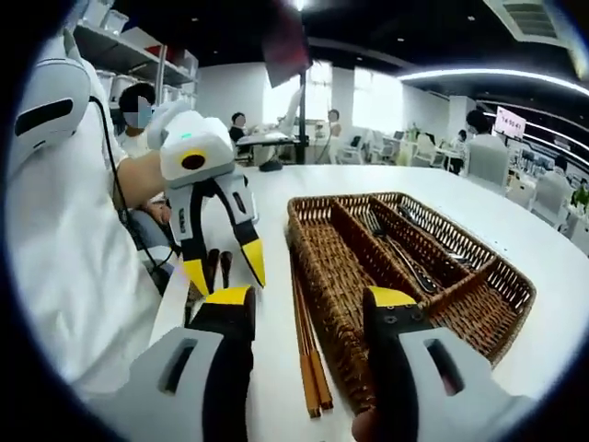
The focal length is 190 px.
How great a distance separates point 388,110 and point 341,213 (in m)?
4.276

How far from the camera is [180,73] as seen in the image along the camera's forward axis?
1693 mm

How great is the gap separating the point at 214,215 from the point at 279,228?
0.151 m

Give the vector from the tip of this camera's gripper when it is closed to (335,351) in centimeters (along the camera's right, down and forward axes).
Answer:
(1.5, 6.2, 0.2)

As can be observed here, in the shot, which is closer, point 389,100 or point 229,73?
point 229,73

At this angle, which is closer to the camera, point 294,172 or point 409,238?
point 409,238

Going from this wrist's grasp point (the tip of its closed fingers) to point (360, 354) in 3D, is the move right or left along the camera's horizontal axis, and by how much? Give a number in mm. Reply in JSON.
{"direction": "right", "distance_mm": 26}

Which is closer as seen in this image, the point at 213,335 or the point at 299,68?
the point at 213,335

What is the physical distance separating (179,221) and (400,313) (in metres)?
0.191

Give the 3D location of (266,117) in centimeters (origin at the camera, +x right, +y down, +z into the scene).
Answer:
(-68.6, -172.7, 329.1)

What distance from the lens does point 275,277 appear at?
0.237 m

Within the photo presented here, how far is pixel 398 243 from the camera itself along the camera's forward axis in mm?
287

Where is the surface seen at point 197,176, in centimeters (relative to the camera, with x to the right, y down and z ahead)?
(-10.5, -3.4, 17.2)

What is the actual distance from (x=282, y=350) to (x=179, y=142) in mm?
202

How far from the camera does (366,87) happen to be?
3.311 metres

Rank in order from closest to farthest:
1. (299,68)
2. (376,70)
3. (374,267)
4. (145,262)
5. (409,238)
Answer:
(374,267), (409,238), (145,262), (299,68), (376,70)

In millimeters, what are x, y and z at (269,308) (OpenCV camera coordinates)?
(-37, 106, 191)

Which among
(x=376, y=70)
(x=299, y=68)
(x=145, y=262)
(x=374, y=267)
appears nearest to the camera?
(x=374, y=267)

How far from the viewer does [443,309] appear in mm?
156

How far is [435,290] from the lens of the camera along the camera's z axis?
7.52 inches

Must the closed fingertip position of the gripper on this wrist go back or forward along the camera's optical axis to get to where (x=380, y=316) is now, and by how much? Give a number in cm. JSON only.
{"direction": "back", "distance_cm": 5.3}

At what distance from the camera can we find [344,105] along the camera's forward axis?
3.399 meters

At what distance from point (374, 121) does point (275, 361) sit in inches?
168.18

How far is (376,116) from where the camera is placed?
3.561 metres

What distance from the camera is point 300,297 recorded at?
0.670ft

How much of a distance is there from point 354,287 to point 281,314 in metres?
0.092

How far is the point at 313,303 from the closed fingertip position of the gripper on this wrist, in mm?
77
